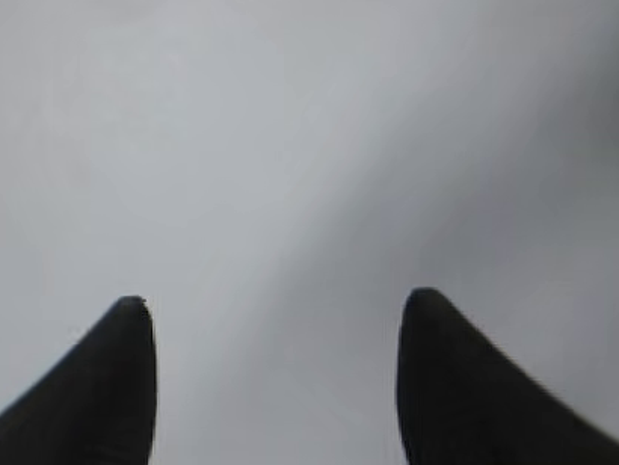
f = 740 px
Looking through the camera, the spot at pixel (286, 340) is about 27.8 cm away.
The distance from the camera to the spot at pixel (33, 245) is 27.2 cm.
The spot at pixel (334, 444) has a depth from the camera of 28.7 cm.
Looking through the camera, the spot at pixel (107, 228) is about 27.0 cm away.
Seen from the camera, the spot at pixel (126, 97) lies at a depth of 25.7 cm.
